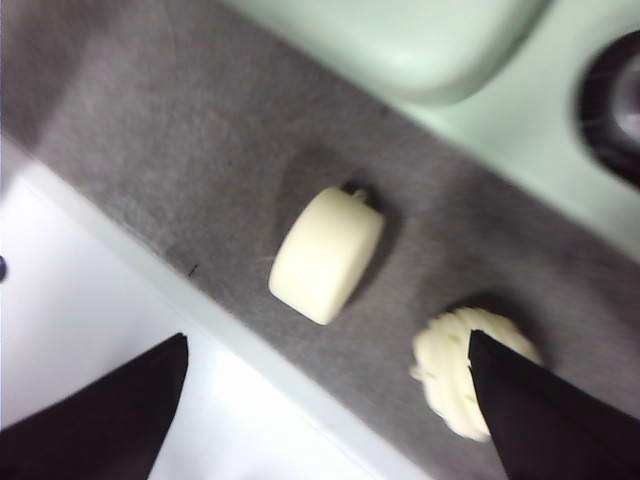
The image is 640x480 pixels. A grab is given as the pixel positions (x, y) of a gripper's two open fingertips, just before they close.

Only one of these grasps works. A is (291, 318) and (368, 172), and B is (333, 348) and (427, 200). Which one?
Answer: A

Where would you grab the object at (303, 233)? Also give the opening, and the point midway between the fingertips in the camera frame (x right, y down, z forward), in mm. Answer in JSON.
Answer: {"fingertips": [[287, 225], [385, 281]], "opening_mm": 59, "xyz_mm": [4, 7, 228]}

